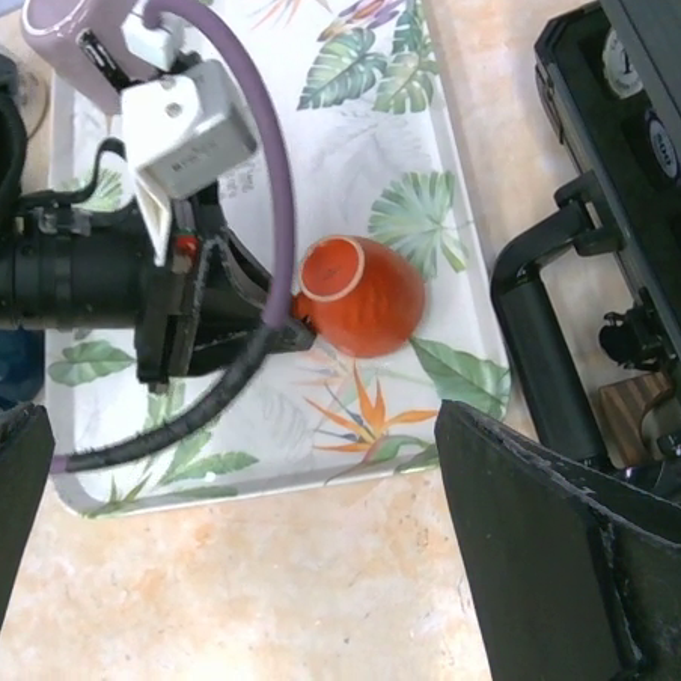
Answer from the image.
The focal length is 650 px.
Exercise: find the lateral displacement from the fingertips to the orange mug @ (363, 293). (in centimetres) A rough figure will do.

Right: 6 cm

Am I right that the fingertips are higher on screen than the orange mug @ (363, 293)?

No

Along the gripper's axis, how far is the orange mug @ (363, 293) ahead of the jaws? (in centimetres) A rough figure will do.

15 cm

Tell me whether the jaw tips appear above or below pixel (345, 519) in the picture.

Above

